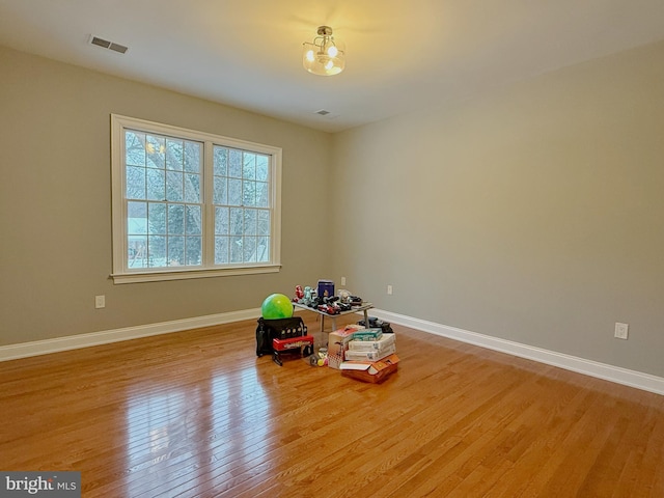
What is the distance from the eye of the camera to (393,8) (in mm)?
2314

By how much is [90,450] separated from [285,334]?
64.7 inches

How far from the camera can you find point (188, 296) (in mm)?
4051

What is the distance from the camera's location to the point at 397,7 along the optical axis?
7.56ft

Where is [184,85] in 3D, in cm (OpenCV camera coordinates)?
(-158, -174, 366)

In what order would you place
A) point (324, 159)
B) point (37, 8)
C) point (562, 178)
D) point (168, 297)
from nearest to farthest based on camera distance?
point (37, 8), point (562, 178), point (168, 297), point (324, 159)

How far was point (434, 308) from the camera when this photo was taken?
4.14m

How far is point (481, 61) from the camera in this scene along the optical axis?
9.82ft

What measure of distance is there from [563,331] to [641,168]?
149cm

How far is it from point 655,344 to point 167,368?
3.95 m

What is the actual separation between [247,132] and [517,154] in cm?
317

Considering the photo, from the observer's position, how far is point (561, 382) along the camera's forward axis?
2.81 m

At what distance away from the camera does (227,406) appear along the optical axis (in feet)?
7.63

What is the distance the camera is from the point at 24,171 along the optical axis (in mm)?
3053

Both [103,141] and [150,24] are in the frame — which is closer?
[150,24]

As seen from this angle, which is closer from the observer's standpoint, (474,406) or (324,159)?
(474,406)

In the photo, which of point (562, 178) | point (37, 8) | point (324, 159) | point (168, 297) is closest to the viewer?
point (37, 8)

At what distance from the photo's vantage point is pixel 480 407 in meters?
2.39

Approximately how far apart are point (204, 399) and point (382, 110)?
3.70 meters

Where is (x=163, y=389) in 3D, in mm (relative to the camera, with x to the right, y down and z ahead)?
(-1249, 1042, 2541)

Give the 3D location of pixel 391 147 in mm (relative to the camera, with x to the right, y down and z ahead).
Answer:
(791, -1341, 4547)

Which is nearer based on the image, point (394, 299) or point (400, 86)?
point (400, 86)

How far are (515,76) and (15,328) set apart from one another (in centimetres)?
515
